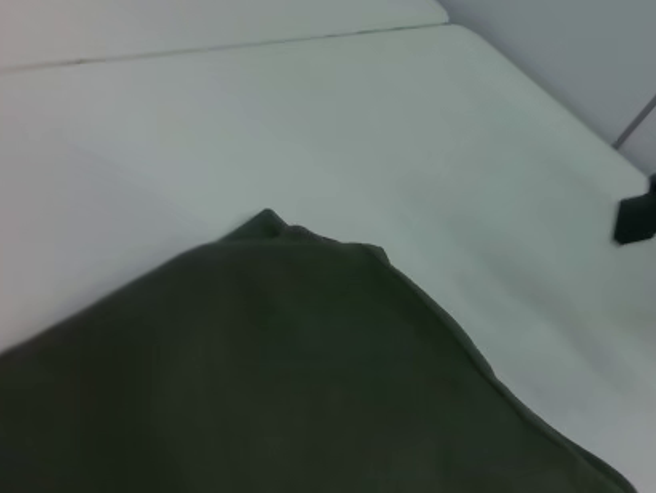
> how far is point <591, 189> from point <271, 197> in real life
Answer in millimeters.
I'd say 328 millimeters.
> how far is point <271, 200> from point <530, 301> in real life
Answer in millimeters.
I'd say 166 millimeters.
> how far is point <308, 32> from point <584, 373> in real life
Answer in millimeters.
I'd say 298 millimeters.
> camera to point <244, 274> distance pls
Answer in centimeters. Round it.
Approximately 43 centimeters.
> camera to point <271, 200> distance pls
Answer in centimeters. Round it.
That's 49 centimeters.
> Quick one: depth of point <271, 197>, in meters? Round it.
Depth: 0.49 meters.
